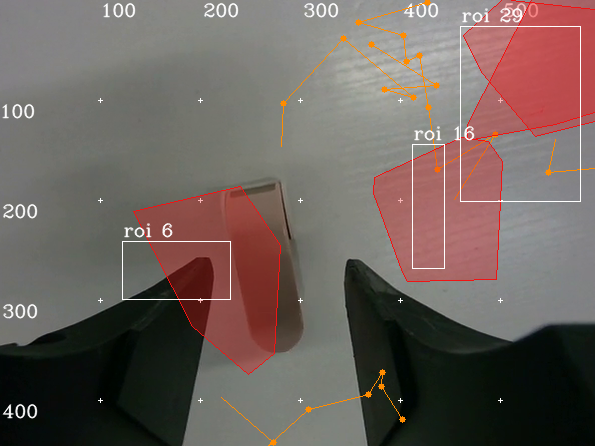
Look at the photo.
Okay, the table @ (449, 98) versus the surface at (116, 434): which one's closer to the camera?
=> The surface at (116, 434)
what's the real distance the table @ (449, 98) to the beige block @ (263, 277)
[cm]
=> 10.9 cm
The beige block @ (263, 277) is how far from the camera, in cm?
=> 15.1 cm
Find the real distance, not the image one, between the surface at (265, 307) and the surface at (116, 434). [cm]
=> 8.2 cm
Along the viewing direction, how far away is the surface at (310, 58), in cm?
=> 15.9 cm
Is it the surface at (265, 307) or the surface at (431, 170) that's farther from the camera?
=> The surface at (431, 170)
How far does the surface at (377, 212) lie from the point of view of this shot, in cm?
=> 18.0 cm
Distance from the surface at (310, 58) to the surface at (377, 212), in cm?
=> 7.3 cm
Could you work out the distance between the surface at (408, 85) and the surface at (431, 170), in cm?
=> 3.8 cm
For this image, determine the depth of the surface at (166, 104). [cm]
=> 16.3 cm
